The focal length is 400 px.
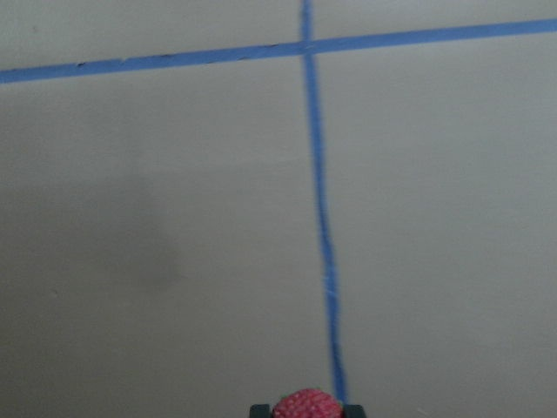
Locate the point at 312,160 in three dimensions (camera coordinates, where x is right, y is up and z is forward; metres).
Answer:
(0.025, 0.039, 0.310)

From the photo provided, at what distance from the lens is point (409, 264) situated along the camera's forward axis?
310 millimetres

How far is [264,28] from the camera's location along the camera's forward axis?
1.024ft

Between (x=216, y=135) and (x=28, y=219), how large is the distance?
0.507 feet

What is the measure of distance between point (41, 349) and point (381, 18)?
36.1 cm

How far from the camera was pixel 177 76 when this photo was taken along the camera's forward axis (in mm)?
310

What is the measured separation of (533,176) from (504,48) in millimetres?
103

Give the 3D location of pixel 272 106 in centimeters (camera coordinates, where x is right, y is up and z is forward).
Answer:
(-0.5, 8.0, 31.0)

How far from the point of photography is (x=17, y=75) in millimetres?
306

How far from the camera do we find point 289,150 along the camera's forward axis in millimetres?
310

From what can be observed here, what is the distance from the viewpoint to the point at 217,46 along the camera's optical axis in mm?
311

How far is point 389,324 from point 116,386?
0.210 m

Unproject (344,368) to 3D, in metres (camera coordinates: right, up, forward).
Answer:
(0.049, -0.119, 0.306)

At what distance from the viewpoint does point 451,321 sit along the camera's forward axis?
0.310 meters

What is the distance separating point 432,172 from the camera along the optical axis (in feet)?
1.025

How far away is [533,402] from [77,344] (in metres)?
0.350

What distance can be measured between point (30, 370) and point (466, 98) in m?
0.390

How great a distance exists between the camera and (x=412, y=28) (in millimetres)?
315
